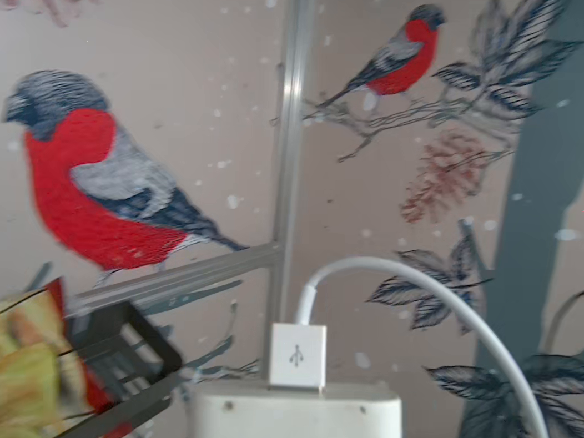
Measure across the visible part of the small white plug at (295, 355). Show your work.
Actual span ≈ 1.2 cm
Opposite edges: (270, 354), (325, 357)
Apparent span = sqrt((325 - 270)^2 + (357 - 354)^2) = 55 px
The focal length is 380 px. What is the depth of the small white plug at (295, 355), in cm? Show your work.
Depth = focal length * actual span / apparent span = 380 * 1.2 / 55 = 8.3 cm
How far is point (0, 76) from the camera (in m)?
0.380
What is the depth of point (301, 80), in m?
0.748
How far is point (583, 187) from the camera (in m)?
0.539
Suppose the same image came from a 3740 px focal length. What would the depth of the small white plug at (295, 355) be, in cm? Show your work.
Depth = focal length * actual span / apparent span = 3740 * 1.2 / 55 = 81.6 cm
